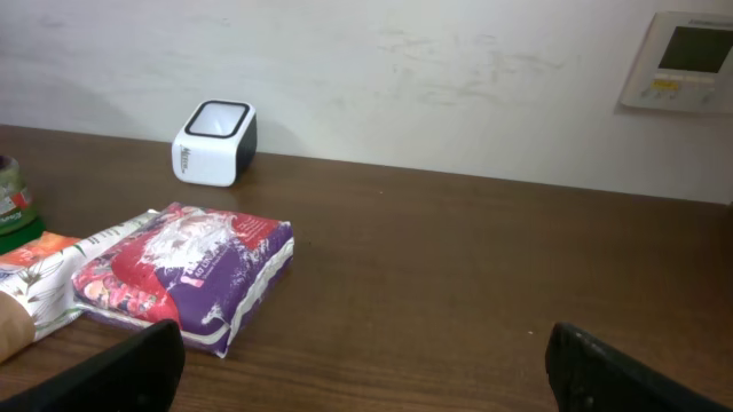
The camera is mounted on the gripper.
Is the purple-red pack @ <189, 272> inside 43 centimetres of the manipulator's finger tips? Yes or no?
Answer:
Yes.
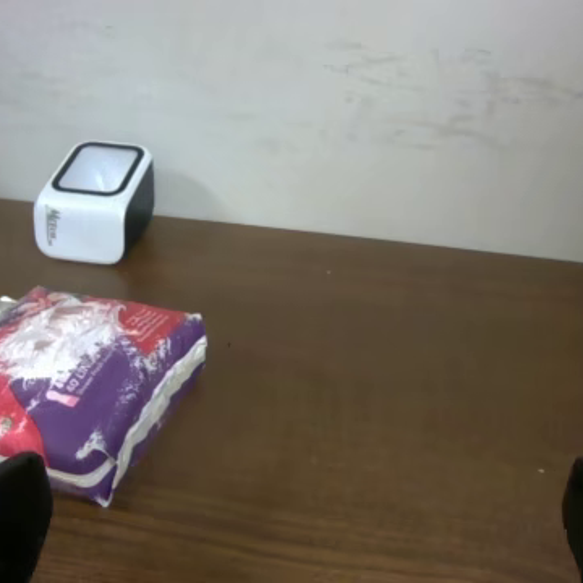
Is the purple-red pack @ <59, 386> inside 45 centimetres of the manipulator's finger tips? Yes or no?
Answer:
Yes.
